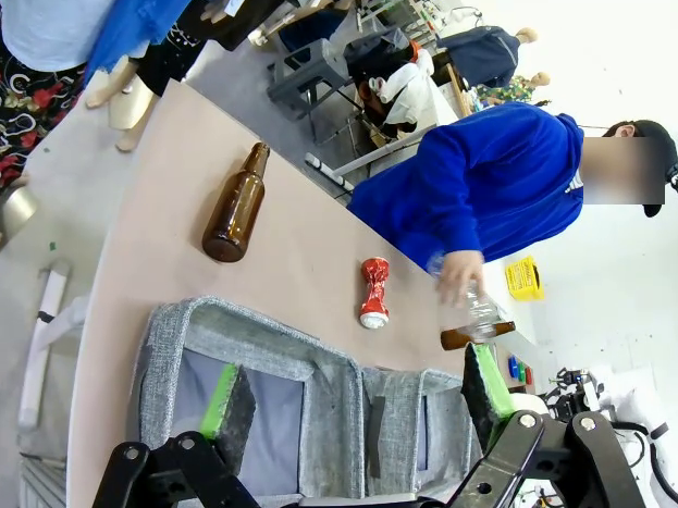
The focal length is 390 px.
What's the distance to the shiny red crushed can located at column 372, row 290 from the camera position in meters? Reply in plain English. Seen from the camera, the shiny red crushed can located at column 372, row 290 lies at a depth of 0.708 m.
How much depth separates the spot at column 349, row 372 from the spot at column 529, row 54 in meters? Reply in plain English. From the viewpoint, the spot at column 529, row 54 is farther than the spot at column 349, row 372 by approximately 3.312 m.
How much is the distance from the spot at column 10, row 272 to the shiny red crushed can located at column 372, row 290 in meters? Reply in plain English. The estimated distance from the shiny red crushed can located at column 372, row 290 to the spot at column 10, row 272 is 1.075 m.
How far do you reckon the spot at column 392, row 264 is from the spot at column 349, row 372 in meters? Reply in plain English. The segment joining the spot at column 392, row 264 and the spot at column 349, row 372 has a length of 0.374 m.
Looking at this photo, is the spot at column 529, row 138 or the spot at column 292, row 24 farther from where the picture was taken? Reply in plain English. Checking the spot at column 529, row 138 against the spot at column 292, row 24, the farther from the camera turns out to be the spot at column 292, row 24.
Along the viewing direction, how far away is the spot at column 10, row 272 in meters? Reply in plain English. Looking through the camera, the spot at column 10, row 272 is about 0.900 m away.
